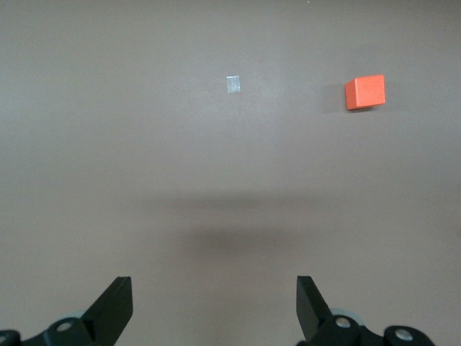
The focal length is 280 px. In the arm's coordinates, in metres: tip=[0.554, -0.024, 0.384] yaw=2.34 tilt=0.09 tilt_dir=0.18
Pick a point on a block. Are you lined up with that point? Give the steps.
Block: pixel (365, 91)
Going straight down, the gripper lands at: (237, 175)
Gap right in the image ≈ 0.225 m
Gap up in the image ≈ 0.149 m
Image right, in the arm's axes = (cos(yaw), sin(yaw)) = (cos(2.34), sin(2.34)) = (-0.696, 0.718)
Image up, in the arm's axes = (-sin(yaw), cos(yaw)) = (-0.718, -0.696)
Move = gap right × image right + gap up × image up = 0.225 × (-0.696, 0.718) + 0.149 × (-0.718, -0.696) = (-0.264, 0.058) m
New position = tip + move = (0.554, -0.024) + (-0.264, 0.058) = (0.290, 0.034) m
Distance to move = √((-0.264)² + 0.058²) = 0.270 m
Lined up (within 0.02 m)? 0.270 ≥ 0.02, so no
